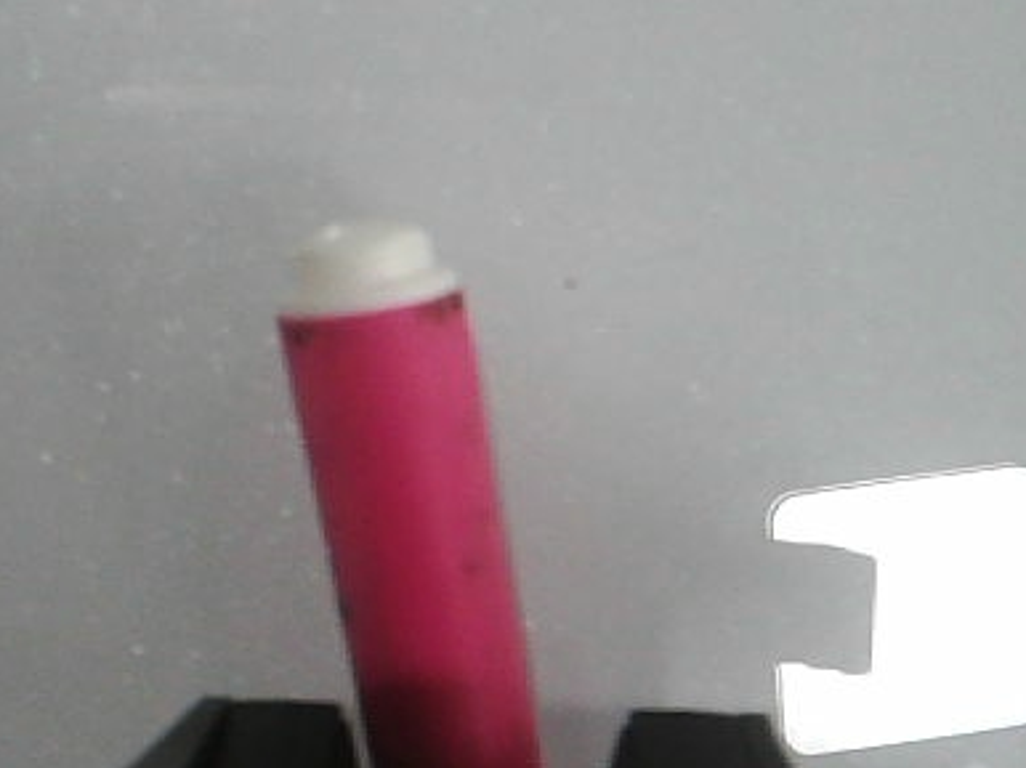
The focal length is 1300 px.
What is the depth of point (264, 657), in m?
0.140
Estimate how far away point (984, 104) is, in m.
0.130
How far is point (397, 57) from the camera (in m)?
0.126
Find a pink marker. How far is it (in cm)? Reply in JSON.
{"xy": [373, 320], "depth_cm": 9.5}
